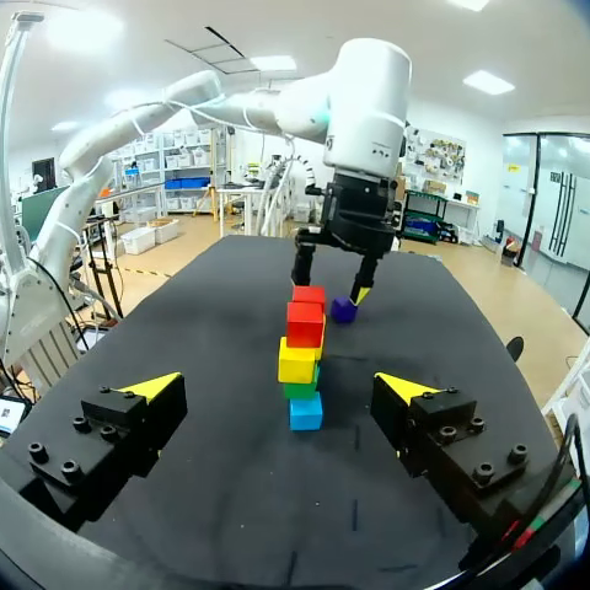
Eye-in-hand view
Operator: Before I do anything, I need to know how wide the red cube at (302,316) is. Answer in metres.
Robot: 0.029 meters
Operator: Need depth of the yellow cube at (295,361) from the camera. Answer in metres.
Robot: 0.211 meters
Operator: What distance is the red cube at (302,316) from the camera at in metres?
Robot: 0.216 meters
